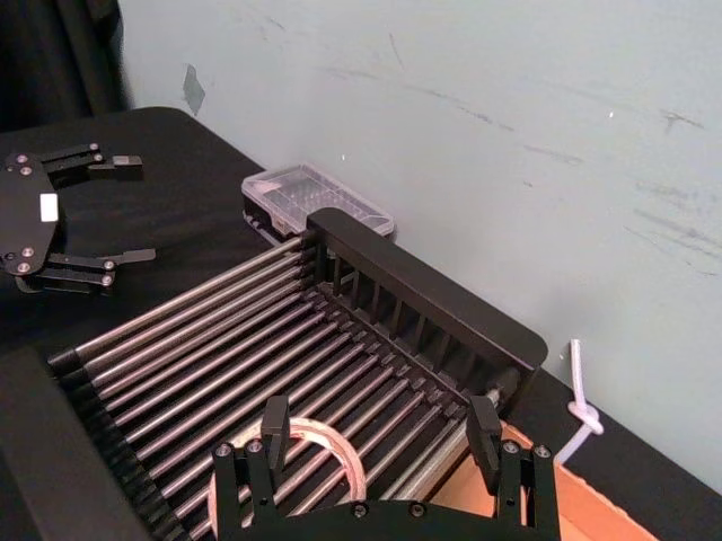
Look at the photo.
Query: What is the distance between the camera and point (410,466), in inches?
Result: 11.9 inches.
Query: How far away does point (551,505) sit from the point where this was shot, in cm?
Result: Depth: 14.1 centimeters.
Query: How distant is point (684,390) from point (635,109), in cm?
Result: 19.6 centimeters
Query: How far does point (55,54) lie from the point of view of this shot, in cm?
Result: About 76.6 centimeters from the camera.
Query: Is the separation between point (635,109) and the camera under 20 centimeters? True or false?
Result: False.
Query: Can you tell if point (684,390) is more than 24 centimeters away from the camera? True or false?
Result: True.
